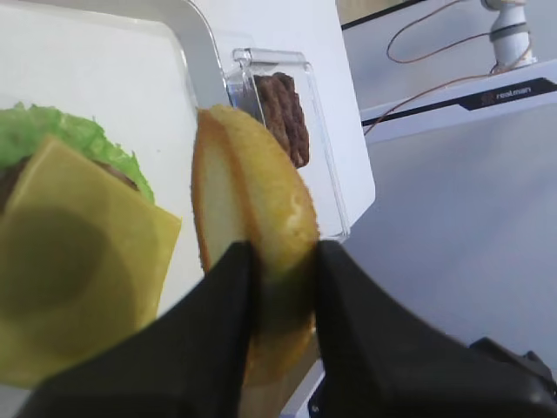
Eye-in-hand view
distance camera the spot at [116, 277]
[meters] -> 0.174 meters
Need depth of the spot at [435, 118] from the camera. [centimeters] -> 111.6 centimeters
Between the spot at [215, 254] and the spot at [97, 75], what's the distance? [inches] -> 6.4 inches
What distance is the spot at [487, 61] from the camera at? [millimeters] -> 1251 millimeters
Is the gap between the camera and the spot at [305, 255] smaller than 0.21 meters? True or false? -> true
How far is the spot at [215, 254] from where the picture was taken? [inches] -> 5.8 inches
